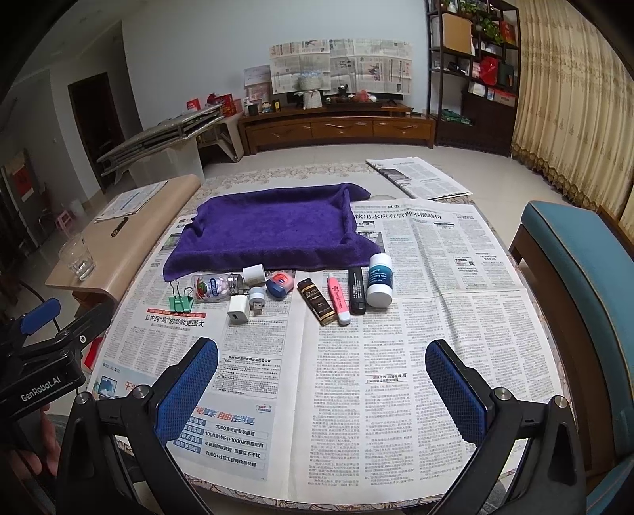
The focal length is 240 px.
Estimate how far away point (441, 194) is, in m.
0.533
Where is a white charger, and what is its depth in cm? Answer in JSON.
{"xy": [239, 310], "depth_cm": 31.8}
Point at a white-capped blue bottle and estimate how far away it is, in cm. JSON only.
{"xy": [380, 279], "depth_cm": 32.3}
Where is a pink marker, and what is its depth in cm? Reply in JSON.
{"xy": [339, 299], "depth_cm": 33.5}
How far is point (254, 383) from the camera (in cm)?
26.9
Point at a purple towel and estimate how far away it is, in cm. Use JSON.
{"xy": [274, 234], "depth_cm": 46.1}
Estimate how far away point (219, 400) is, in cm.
25.3
